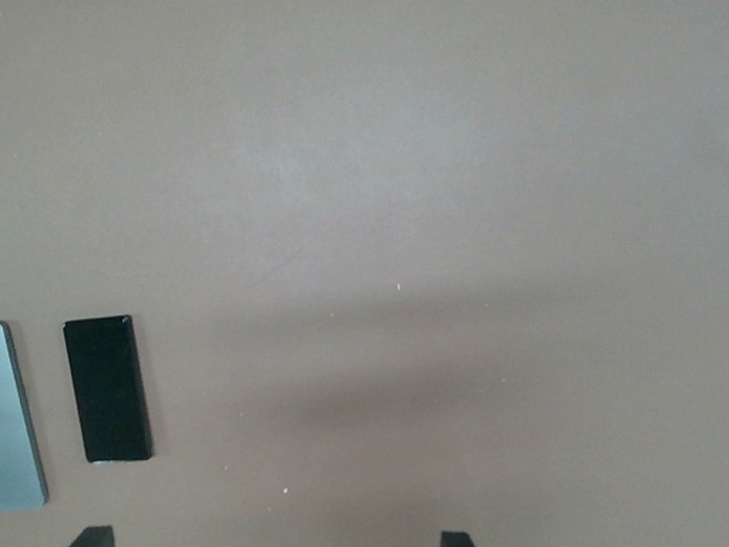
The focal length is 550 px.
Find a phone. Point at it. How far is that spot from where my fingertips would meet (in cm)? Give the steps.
Where the fingertips would meet: pixel (283, 543), depth ≈ 16.4 cm
Phone: pixel (103, 353), depth ≈ 57.7 cm
Forward = object depth - fingertip depth = 57.7 - 16.4 = 41.3 cm
Right of the fingertips ≈ -21.6 cm
Down from the fingertips ≈ -4.8 cm
Total distance = sqrt(forward^2 + right^2 + down^2) = sqrt(41.3^2 + (-21.6)^2 + (-4.8)^2) = 46.9 cm
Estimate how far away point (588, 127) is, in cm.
51.4
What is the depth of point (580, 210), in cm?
52.9
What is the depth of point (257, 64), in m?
0.520
